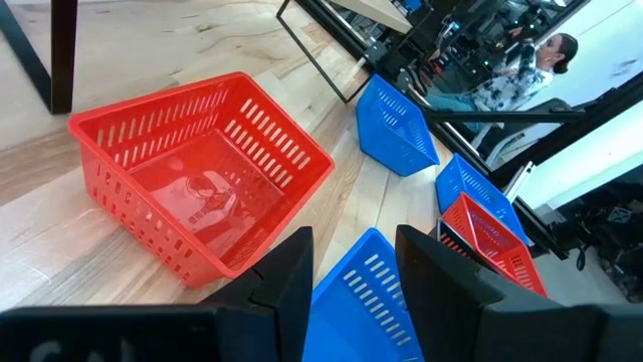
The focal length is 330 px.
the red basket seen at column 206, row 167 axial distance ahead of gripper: 16.1 cm
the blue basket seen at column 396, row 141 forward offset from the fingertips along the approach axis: 34.7 cm
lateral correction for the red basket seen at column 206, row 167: Left
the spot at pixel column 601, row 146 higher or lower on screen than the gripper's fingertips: Higher
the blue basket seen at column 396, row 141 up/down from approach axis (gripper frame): Down 4.2 cm
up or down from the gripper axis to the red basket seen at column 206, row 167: Down
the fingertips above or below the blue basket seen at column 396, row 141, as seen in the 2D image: Below
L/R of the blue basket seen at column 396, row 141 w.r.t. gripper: Right
